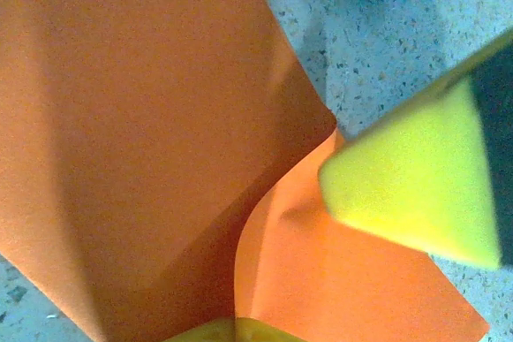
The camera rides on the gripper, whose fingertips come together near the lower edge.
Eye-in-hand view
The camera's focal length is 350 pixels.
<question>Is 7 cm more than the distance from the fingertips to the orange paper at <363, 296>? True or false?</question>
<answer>True</answer>
